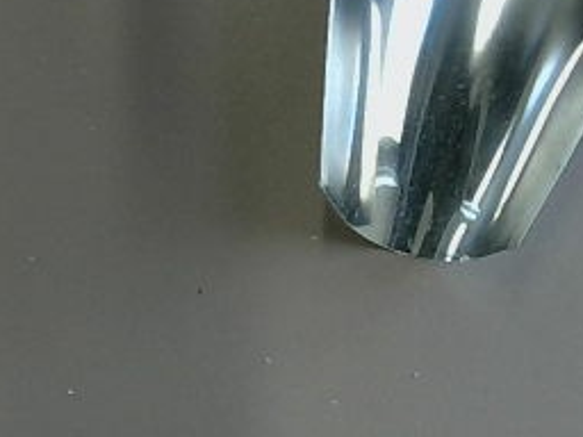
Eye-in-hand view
> Judge whether the surface at (508, 242) lies more than 20 centimetres away from the camera.
yes
> Distance of the surface at (559, 139) from the lens? (in centimeters)
33.4
> What's the distance to the surface at (383, 110) from the camera position? (in centimeters)
34.2
